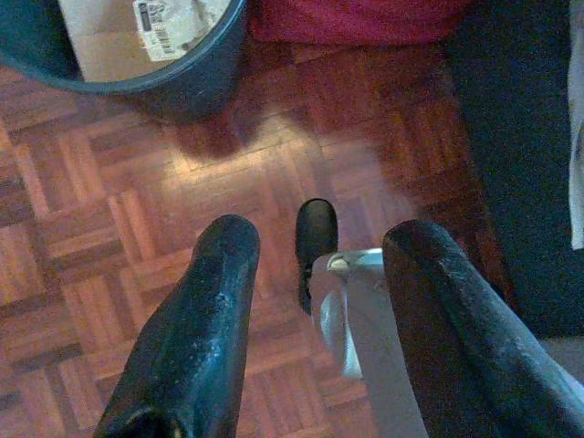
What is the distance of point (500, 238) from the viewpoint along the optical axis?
681 mm

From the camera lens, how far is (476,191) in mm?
654

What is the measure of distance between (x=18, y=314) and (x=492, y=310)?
31.47 inches

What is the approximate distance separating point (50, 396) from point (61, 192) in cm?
36.0

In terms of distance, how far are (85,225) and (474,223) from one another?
68.8 centimetres

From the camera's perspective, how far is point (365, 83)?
64.5cm

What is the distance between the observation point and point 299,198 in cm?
64.9

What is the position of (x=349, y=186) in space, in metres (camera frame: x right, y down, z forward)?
(0.097, -0.056, 0.650)

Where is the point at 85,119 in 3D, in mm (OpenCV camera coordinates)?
(-367, -175, 645)

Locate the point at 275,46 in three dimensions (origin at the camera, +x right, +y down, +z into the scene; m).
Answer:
(-0.034, -0.302, 0.645)

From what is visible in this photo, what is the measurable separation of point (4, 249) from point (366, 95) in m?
0.694

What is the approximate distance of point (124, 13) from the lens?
0.487 metres

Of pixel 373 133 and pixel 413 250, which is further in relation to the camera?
pixel 373 133

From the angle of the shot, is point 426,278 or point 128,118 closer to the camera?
point 426,278

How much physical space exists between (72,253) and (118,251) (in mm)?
81

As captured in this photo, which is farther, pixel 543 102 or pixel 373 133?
pixel 373 133

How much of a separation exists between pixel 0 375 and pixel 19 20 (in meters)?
0.597

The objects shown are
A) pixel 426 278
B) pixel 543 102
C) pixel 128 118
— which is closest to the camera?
pixel 426 278

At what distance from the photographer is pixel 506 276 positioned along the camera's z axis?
657mm

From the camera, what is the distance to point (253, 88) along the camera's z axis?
0.646m

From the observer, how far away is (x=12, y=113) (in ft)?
2.116

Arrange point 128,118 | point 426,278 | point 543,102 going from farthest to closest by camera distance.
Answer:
1. point 128,118
2. point 543,102
3. point 426,278

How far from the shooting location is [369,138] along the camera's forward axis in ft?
2.134
